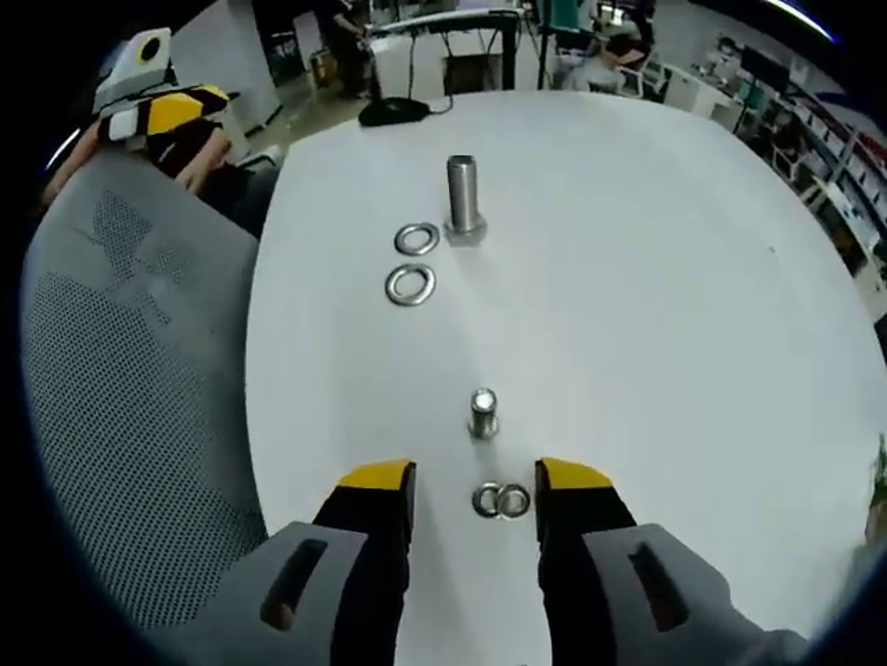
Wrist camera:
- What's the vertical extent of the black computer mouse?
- approximately 0.034 meters
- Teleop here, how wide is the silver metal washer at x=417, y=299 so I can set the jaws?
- approximately 0.035 meters
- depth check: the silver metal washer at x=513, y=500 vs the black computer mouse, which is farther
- the black computer mouse
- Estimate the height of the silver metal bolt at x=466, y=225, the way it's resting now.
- approximately 0.067 meters
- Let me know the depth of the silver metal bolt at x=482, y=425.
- approximately 0.124 meters
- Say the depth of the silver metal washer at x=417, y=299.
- approximately 0.193 meters
